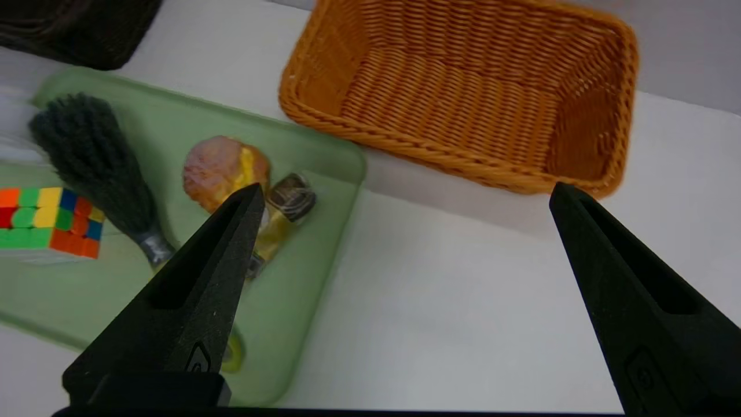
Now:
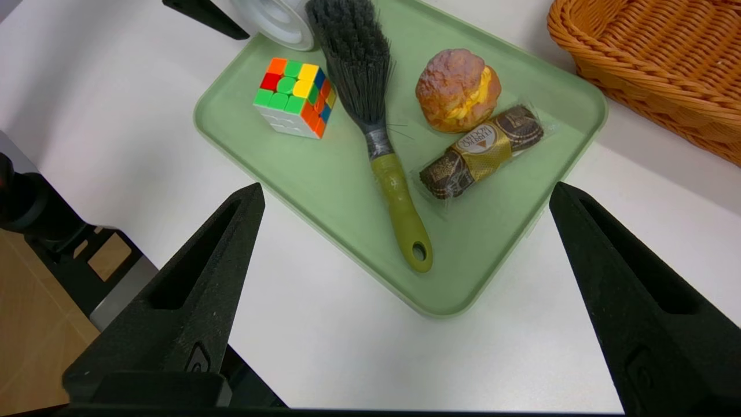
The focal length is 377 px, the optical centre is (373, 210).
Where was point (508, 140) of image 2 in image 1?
[281, 214]
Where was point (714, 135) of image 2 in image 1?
[447, 165]
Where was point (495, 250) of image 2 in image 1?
[303, 321]
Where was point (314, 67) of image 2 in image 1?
[55, 190]
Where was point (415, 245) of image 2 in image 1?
hidden
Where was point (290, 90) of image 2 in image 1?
[31, 222]
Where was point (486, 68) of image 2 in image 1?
[246, 150]
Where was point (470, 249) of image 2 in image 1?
[280, 328]
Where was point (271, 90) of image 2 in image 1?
[6, 227]
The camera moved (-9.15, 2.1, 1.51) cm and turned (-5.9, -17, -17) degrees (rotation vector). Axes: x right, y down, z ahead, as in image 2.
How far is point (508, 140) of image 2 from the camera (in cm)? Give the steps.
Match in image 1: (281, 214)
Lens distortion: small
Without the rotation = (281, 214) rotated by (5.9, 17, 17) degrees = (401, 166)
Parallax in x = 401 - 508 = -107 px
Pixels from centre = 401 - 373 = 28 px
Depth = (focal length × move right - pixels from centre × move ahead) / parallax = (377 × (-9.15) - 28 × 1.51) / (-107) = (-3449.55 - 42.28) / (-107) = -3491.83 / (-107) = 32.6 cm
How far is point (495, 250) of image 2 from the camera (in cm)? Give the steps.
Match in image 1: (303, 321)
Lens distortion: small
Without the rotation = (303, 321) rotated by (5.9, 17, 17) degrees = (392, 270)
Parallax in x = 392 - 495 = -103 px
Pixels from centre = 392 - 373 = 19 px
Depth = (focal length × move right - pixels from centre × move ahead) / parallax = (377 × (-9.15) - 19 × 1.51) / (-103) = (-3449.55 - 28.69) / (-103) = -3478.24 / (-103) = 33.8 cm
